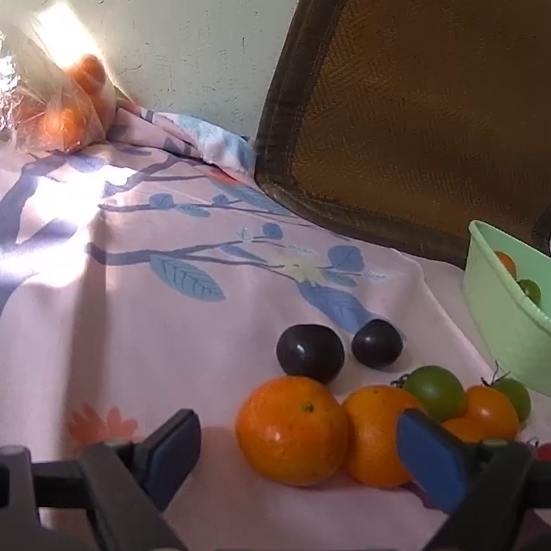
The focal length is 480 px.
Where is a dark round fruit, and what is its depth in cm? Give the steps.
Pixel: (310, 351)
Endpoints: (277, 342), (343, 359)
Span in pixels = √((343 − 277)² + (359 − 342)²) = 68 px
Actual span ≈ 3.0 cm
Depth = focal length × actual span / span in pixels = 480 × 3.0 / 68 = 21.2 cm
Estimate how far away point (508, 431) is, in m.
0.208
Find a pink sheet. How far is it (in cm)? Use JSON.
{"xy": [53, 304], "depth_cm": 16.9}
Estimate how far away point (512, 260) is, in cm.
37.9
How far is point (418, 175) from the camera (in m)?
0.458
